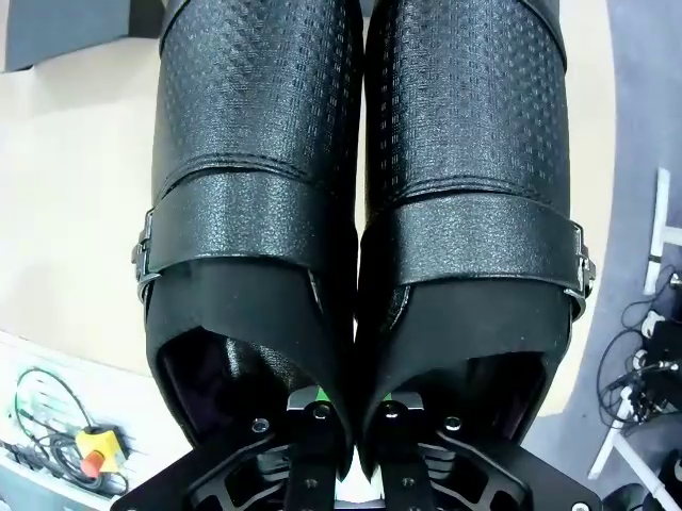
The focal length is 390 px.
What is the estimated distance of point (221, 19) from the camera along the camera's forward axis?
0.10 m

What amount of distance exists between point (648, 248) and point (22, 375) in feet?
6.15

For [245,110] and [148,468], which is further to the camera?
[148,468]

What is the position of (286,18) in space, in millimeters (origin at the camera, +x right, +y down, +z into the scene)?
(-17, -76, 102)

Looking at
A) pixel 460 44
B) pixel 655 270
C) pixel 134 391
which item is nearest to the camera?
pixel 460 44

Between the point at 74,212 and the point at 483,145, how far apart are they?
1.488 ft

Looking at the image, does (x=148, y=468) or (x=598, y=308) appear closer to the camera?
(x=148, y=468)

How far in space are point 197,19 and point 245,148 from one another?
0.05 metres

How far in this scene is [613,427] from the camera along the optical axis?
1237mm

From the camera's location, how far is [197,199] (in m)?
0.10

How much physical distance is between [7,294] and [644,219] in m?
1.72

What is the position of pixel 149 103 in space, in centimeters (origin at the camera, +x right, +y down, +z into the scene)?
(-20.4, -16.9, 35.1)

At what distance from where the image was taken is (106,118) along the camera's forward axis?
1.174ft

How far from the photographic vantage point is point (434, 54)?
0.338 ft

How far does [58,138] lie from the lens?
1.202 ft

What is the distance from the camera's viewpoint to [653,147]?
1030 mm

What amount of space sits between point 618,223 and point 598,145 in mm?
1051

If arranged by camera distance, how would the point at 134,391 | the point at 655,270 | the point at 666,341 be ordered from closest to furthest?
the point at 134,391
the point at 666,341
the point at 655,270

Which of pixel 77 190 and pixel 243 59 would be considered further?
pixel 77 190

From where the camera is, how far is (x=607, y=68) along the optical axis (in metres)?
0.30

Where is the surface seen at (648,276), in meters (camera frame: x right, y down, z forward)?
(1.127, 0.047, 1.107)

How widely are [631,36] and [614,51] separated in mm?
136

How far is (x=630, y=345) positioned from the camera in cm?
117.0
